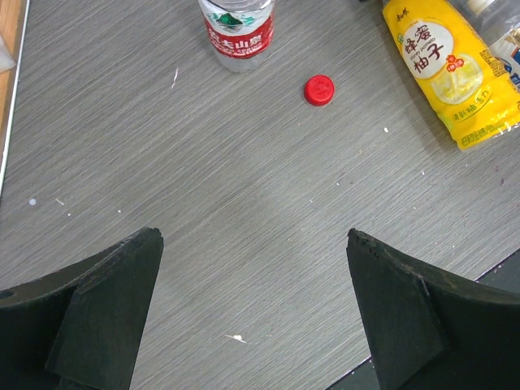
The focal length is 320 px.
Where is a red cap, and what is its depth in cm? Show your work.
Pixel: (319, 88)
Edges: (319, 75), (319, 106)
Apparent size = 106 − 75 = 31 px
Actual size ≈ 3.3 cm
Depth = focal length × actual size / apparent size = 320 × 3.3 / 31 = 34.1 cm
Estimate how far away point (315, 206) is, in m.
0.34
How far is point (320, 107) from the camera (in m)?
0.35
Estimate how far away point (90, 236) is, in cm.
34.5
